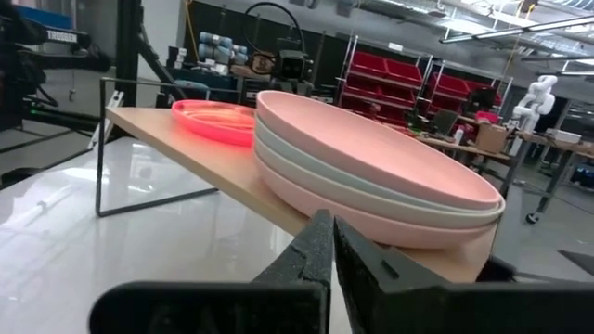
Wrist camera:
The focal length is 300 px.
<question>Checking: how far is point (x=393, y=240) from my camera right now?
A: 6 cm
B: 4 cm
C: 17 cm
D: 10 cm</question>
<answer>C</answer>
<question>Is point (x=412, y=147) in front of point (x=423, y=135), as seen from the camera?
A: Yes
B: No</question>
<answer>A</answer>
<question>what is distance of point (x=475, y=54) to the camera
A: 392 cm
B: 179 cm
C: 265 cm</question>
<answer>A</answer>
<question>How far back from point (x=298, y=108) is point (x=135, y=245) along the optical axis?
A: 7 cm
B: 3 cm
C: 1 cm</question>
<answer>A</answer>
